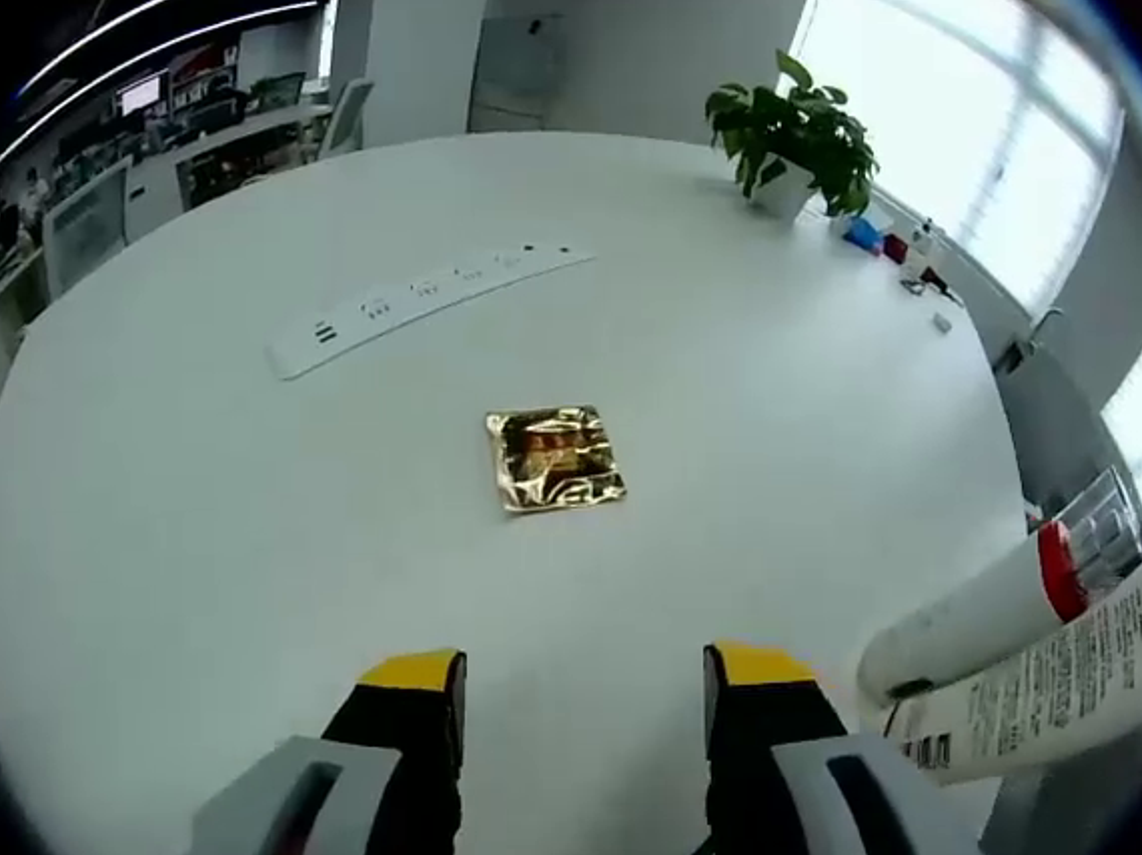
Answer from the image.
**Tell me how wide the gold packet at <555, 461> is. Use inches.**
It measures about 2.4 inches.

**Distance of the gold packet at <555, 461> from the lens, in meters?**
It's about 0.218 meters away.

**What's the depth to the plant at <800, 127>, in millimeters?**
Roughly 505 millimeters.

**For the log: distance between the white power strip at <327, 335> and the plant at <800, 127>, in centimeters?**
Just about 80.0 centimeters.

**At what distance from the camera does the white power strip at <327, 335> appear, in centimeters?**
24.8 centimeters, roughly.

